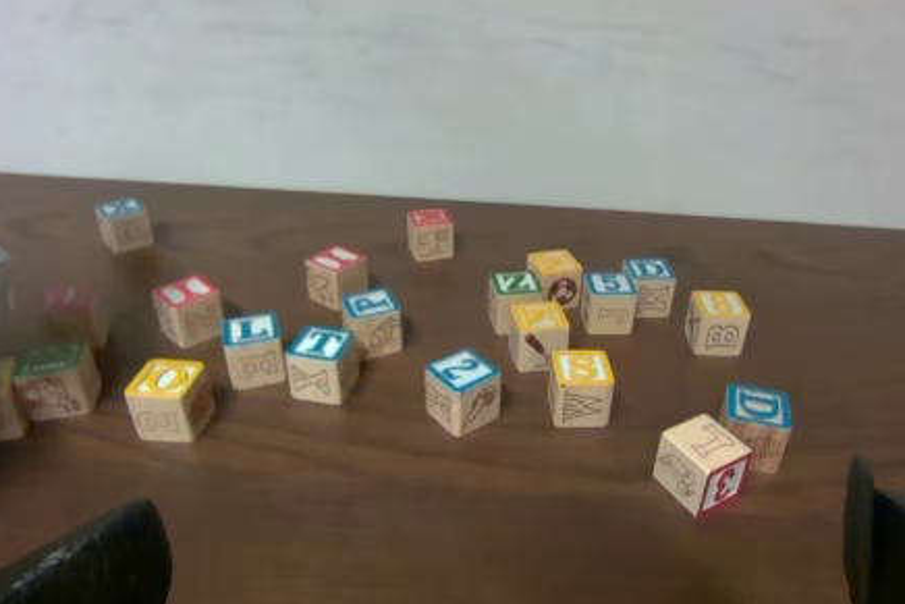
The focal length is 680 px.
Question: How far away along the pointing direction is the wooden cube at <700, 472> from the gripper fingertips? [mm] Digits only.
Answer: 174

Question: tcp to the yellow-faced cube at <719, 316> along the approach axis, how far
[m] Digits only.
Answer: 0.298

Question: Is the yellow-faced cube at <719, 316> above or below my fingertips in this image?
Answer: above

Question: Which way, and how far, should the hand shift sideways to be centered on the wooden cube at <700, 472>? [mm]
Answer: right by 88

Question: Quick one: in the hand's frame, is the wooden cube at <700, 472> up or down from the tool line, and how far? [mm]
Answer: down by 118

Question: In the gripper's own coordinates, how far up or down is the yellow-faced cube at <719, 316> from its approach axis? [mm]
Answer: down by 98

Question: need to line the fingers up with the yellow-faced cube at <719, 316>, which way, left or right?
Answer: right

